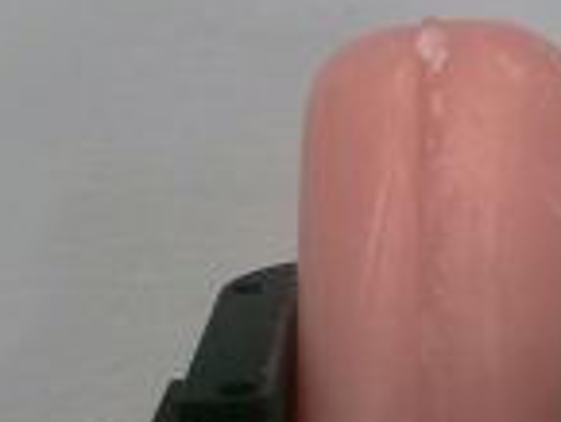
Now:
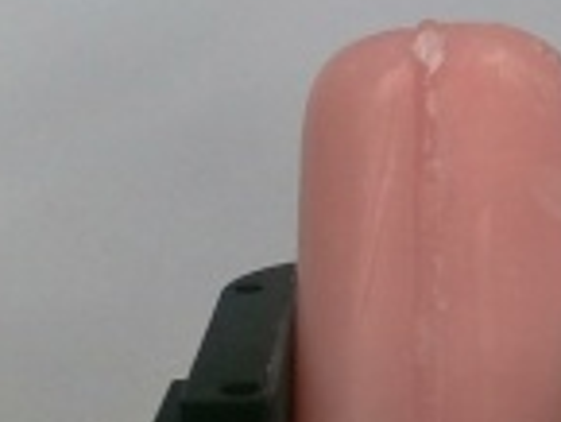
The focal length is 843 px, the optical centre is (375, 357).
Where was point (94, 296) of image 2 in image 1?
out of view
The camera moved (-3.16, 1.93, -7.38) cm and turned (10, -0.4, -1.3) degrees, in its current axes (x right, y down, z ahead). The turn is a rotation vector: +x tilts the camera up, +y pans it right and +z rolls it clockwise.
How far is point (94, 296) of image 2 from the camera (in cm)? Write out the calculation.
Match in image 1: out of view, so can't triangulate
Depth by eye: about 20.0 cm
